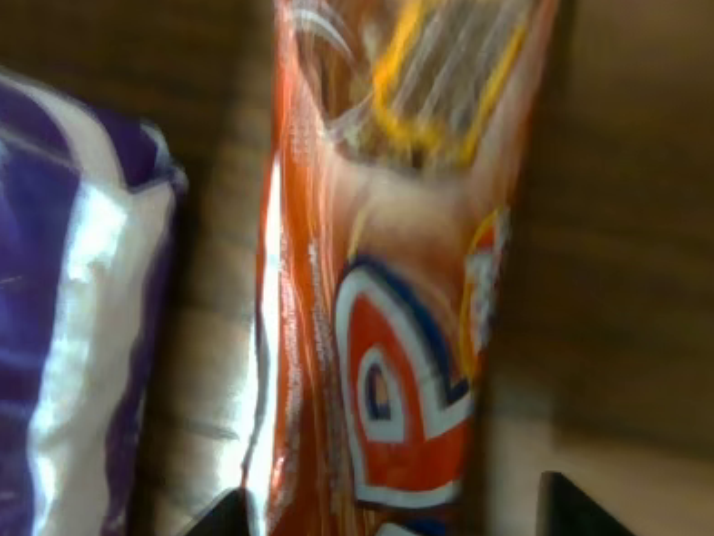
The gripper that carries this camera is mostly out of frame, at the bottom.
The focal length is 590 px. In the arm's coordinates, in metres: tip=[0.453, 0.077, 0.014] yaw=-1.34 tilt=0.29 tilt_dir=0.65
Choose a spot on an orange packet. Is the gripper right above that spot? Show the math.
Orange packet: pixel (409, 66)
Where the gripper would land: (380, 533)
Offset right in the image ≈ 0.005 m
Offset up in the image ≈ 0.068 m
Image right, in the arm's axes = (cos(yaw), sin(yaw)) = (cos(-1.34), sin(-1.34)) = (0.229, -0.973)
Image up, in the arm's axes = (-sin(yaw), cos(yaw)) = (0.973, 0.229)
Move = offset right × image right + offset up × image up = 0.005 × (0.229, -0.973) + 0.068 × (0.973, 0.229) = (0.067, 0.011) m
Goal = tip + move = (0.453, 0.077) + (0.067, 0.011) = (0.520, 0.088) m
Length of the move = √(0.067² + 0.011²) = 0.068 m
Lined up (within 0.02 m)? 0.068 ≥ 0.02, so no
